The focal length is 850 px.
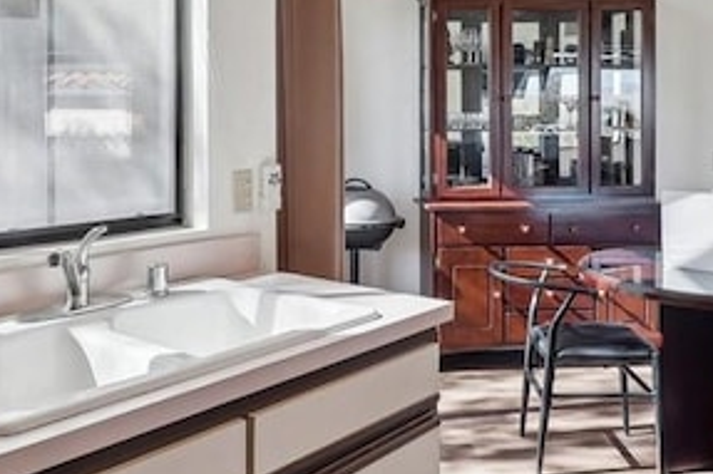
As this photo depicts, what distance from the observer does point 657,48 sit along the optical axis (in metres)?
4.48

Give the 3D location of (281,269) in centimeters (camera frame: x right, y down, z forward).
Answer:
(-22, 9, 253)

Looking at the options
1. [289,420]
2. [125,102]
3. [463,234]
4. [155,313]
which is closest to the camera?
[289,420]

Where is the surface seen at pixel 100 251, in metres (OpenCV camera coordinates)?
(-0.60, 0.03, 1.98)

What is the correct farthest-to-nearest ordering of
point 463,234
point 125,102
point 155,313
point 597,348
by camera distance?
point 463,234, point 597,348, point 125,102, point 155,313

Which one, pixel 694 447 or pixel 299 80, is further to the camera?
pixel 694 447

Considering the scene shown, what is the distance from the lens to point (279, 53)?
2441 mm

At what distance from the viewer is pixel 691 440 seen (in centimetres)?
318

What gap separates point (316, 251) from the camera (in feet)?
8.36

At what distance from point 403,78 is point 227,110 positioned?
2389 mm

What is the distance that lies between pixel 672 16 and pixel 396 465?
372 centimetres

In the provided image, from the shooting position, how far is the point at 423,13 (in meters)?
4.41

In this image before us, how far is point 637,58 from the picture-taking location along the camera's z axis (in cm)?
437

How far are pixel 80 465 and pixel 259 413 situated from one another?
13.6 inches

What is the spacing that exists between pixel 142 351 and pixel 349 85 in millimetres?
3022

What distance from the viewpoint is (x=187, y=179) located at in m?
2.28

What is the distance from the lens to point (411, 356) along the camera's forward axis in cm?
181

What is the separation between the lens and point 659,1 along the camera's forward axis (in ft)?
15.1

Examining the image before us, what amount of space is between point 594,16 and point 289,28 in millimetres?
2377

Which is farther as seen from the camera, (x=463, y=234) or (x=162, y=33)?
(x=463, y=234)

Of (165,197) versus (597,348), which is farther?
(597,348)

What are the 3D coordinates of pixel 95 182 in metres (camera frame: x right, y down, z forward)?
(-0.67, -0.14, 2.15)

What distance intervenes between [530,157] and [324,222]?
6.98 feet
